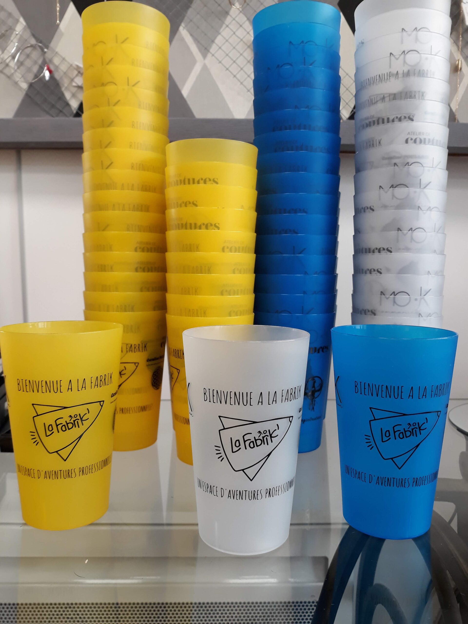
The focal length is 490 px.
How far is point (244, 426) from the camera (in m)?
0.256
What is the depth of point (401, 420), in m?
0.273
